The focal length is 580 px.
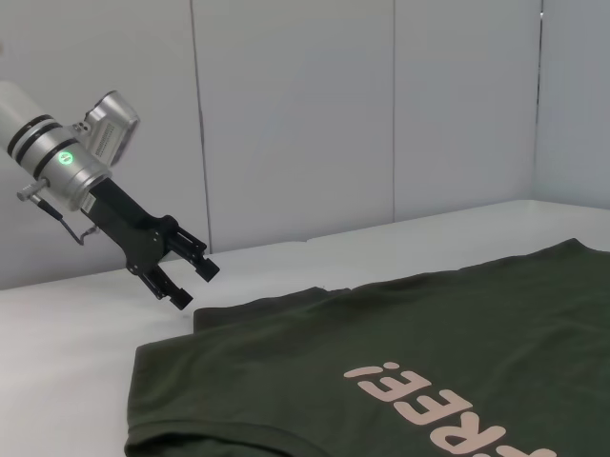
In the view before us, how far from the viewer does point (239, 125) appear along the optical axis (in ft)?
3.067

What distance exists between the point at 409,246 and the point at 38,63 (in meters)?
0.593

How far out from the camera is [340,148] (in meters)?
1.041

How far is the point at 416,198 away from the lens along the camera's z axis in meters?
1.150

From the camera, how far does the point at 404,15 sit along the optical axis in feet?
3.499

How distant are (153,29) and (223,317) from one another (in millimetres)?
472

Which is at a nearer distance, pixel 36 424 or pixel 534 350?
pixel 36 424

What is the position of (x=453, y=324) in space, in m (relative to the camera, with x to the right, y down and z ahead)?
(0.141, 0.093, 0.574)

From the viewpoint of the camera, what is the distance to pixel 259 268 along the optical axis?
0.817m

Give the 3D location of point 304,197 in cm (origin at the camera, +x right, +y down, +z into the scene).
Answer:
(-1.1, -5.8, 101.6)

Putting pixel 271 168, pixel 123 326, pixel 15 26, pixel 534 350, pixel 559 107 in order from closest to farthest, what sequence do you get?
pixel 534 350 → pixel 123 326 → pixel 15 26 → pixel 271 168 → pixel 559 107

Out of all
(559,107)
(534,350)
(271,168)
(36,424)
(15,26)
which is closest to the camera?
(36,424)

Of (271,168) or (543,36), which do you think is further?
(543,36)

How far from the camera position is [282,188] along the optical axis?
991 mm

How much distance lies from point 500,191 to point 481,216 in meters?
0.161

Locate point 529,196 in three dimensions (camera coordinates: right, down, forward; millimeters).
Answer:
(491, -76, 1306)

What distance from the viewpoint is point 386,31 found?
1053mm

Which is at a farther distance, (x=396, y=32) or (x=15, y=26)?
(x=396, y=32)

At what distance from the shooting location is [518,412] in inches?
16.06

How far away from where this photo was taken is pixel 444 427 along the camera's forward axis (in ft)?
1.289

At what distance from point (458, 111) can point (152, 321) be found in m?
0.791

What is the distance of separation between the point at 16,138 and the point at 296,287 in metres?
0.353

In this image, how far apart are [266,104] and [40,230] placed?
39.4cm
